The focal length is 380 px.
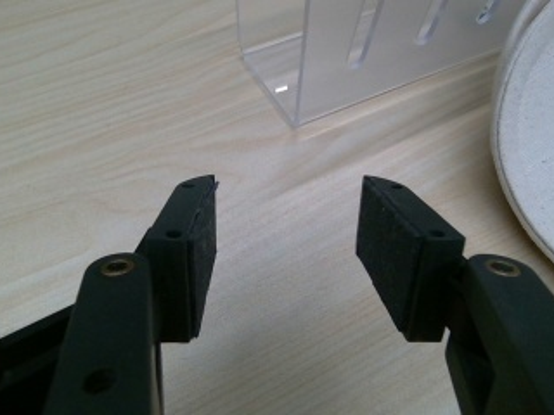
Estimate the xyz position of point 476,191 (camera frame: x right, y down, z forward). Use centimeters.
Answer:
(9.1, -0.7, 17.3)

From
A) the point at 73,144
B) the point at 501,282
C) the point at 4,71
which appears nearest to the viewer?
the point at 501,282

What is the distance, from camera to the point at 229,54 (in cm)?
21.8

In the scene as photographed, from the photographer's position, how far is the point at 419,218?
85 mm

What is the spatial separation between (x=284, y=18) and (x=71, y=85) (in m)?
0.126

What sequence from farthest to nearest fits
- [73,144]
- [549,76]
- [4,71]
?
[4,71] → [73,144] → [549,76]

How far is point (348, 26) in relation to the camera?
0.151 metres

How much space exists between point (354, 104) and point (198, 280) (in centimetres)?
14.8

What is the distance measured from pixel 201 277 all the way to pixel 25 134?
15.5cm

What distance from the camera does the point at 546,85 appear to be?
15.7 cm

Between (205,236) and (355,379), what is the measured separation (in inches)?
3.11

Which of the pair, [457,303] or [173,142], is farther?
[173,142]

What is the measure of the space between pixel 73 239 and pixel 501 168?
0.595 ft

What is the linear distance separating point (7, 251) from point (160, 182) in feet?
0.222

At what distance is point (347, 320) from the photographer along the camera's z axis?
0.461 feet

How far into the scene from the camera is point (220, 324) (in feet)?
0.453

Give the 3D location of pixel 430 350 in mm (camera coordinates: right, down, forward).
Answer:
(55, 51, 136)

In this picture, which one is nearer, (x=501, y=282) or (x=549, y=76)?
(x=501, y=282)

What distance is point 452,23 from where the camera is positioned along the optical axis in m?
0.182

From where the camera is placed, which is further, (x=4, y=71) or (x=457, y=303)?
(x=4, y=71)

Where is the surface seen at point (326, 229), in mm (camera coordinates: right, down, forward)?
(21, 9, 160)

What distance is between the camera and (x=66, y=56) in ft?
0.703

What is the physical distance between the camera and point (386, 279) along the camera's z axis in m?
0.094
